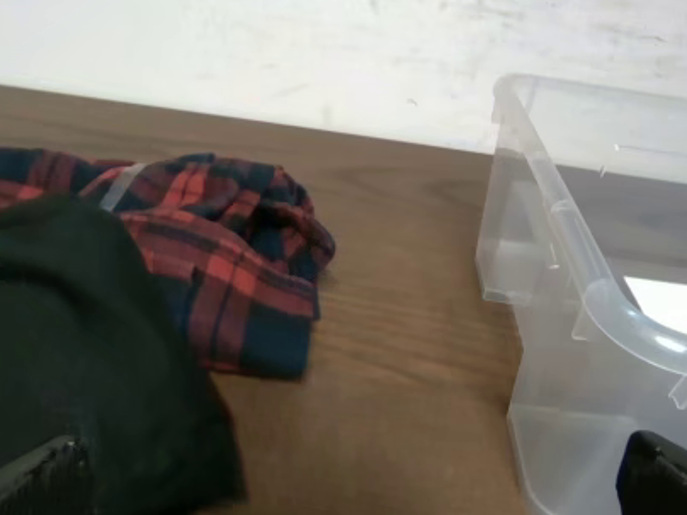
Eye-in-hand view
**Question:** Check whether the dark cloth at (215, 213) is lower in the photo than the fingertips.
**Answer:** No.

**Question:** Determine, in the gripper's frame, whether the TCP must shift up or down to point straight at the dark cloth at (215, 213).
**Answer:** down

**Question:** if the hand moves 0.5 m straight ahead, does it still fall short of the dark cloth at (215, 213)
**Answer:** No.

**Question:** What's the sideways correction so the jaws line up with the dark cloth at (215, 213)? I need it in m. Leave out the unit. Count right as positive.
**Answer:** -0.079

